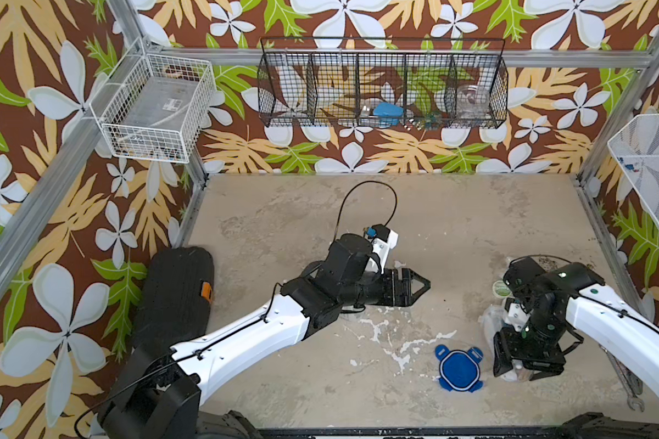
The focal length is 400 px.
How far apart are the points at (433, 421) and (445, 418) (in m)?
0.024
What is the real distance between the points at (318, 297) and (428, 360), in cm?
39.3
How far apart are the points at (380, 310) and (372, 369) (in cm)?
13.9
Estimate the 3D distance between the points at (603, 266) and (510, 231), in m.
0.246
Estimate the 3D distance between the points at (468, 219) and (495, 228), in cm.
7.6
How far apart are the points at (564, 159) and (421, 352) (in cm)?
75.1
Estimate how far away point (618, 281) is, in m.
1.032
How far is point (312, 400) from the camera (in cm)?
83.0
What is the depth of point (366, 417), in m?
0.811
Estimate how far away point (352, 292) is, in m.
0.670
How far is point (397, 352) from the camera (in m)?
0.894
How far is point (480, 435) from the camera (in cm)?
78.7
